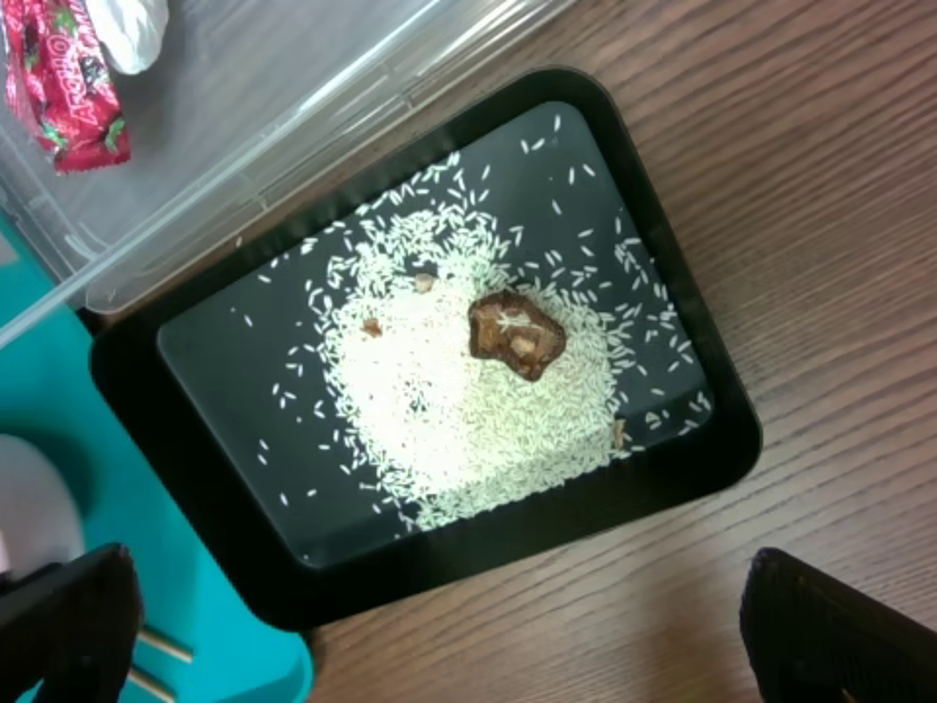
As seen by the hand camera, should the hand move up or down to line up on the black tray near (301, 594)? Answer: Down.
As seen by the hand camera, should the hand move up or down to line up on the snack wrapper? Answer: Up.
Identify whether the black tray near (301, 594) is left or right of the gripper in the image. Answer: Left.
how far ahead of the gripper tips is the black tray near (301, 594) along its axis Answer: 20 cm.
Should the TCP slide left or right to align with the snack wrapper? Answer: Left.
